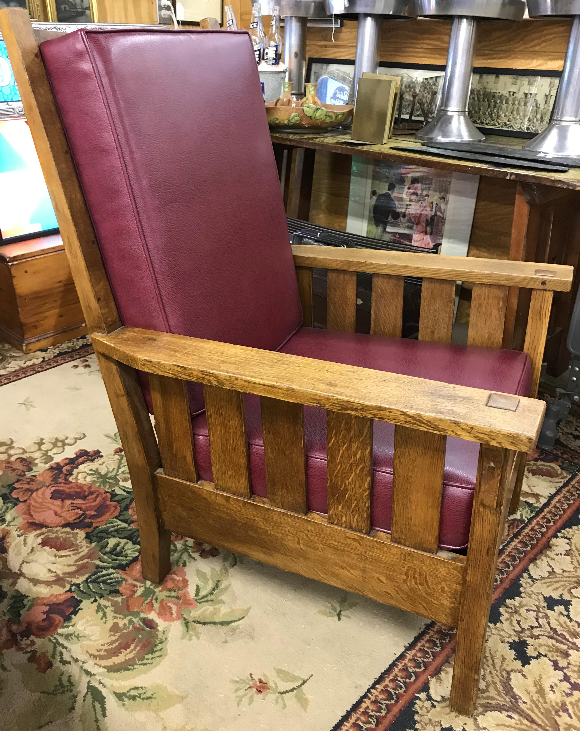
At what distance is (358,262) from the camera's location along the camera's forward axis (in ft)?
3.98

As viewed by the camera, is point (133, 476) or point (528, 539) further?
point (528, 539)

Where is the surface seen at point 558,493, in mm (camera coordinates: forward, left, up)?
(1422, -635, -302)

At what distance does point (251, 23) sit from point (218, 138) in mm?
1262

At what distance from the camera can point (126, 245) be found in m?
0.92

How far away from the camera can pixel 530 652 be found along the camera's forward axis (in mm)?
1036

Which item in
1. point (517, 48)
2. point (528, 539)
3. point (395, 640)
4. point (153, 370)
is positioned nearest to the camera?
point (153, 370)

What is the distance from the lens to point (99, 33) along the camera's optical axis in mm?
842

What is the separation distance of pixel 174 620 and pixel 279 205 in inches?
32.2

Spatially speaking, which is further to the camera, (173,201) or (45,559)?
(45,559)

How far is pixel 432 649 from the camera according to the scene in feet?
3.41

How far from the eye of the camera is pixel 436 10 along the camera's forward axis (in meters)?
1.53

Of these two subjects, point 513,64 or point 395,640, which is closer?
point 395,640

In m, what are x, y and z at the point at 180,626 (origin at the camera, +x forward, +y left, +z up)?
(1.08, 0.20, -0.47)

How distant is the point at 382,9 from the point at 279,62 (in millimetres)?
439

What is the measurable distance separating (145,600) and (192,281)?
0.61 m

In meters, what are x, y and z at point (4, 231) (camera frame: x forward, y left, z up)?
(2.08, 0.99, 0.46)

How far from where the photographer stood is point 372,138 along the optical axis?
5.33 ft

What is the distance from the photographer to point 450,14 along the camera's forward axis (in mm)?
1517

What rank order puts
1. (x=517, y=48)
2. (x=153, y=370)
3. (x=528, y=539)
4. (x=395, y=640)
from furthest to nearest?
(x=517, y=48) → (x=528, y=539) → (x=395, y=640) → (x=153, y=370)

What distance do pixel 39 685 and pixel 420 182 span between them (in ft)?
5.41

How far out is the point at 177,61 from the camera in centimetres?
96

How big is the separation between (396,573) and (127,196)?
0.69 meters
